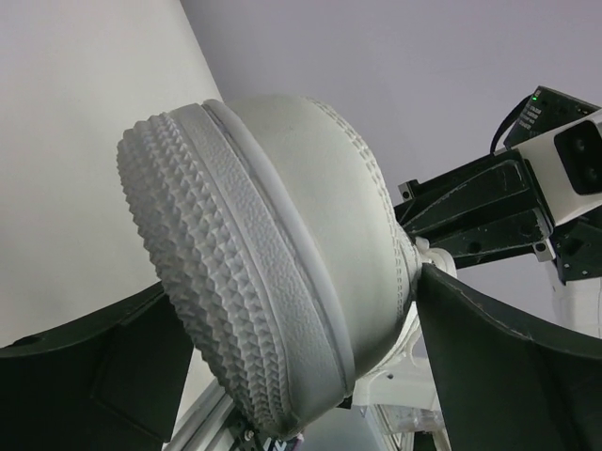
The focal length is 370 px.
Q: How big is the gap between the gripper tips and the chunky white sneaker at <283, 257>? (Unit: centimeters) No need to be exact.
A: From the end effector fingertips to the chunky white sneaker at <283, 257> it is 7 centimeters.
